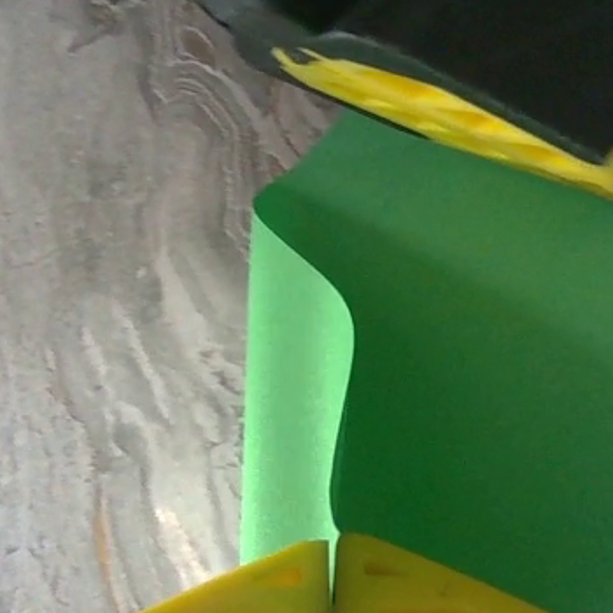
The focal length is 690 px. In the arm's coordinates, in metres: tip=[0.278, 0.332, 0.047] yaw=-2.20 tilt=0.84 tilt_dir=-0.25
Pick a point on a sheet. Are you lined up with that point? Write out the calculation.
Sheet: at (550, 368)
Going straight down, the gripper lands at: (393, 566)
Error right in the image ≈ 0.030 m
Error up in the image ≈ 0.030 m
Image right, in the arm's axes = (cos(yaw), sin(yaw)) = (cos(-2.20), sin(-2.20)) = (-0.589, -0.808)
Image up, in the arm's axes = (-sin(yaw), cos(yaw)) = (0.808, -0.589)
Move = error right · image right + error up · image up = 0.030 · (-0.589, -0.808) + 0.030 · (0.808, -0.589) = (0.007, -0.042) m
Goal = tip + move = (0.278, 0.332) + (0.007, -0.042) = (0.285, 0.290) m
Distance to move = √(0.007² + (-0.042)²) = 0.043 m
Lined up (within 0.02 m)? 0.043 ≥ 0.02, so no
